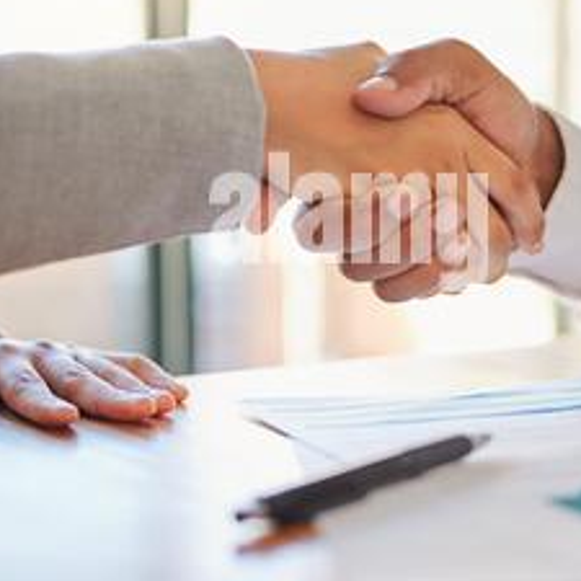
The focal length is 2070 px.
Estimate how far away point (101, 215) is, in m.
1.04
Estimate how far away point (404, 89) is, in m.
1.26
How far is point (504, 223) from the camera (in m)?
1.29
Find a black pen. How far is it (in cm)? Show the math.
Pixel: (357, 481)
Edges: (238, 520), (489, 437)
Span in pixels = √((489 - 238)² + (520 - 437)²) = 264 px
True span ≈ 11.4 cm
Distance from the camera = focal length × true span / span in pixels = 2070 × 11.4 / 264 = 89.4 cm
